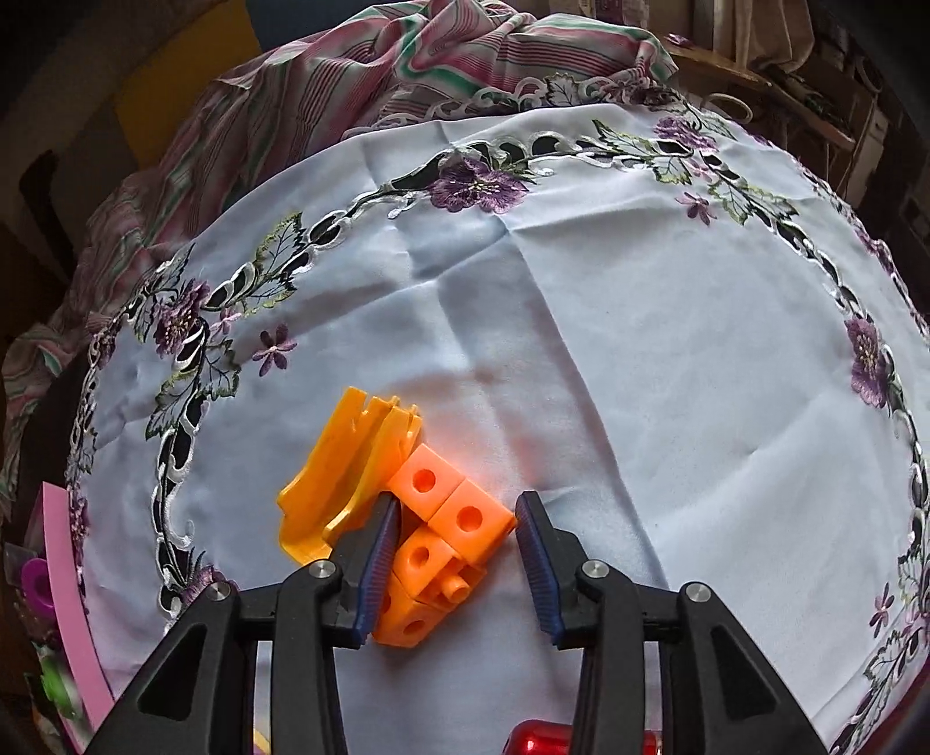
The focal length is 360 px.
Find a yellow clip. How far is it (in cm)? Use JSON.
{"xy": [363, 446], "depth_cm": 12.7}
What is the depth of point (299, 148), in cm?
28.6
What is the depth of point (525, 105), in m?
0.231
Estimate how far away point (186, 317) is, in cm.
20.3
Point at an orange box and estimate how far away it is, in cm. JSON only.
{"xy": [472, 522], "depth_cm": 10.6}
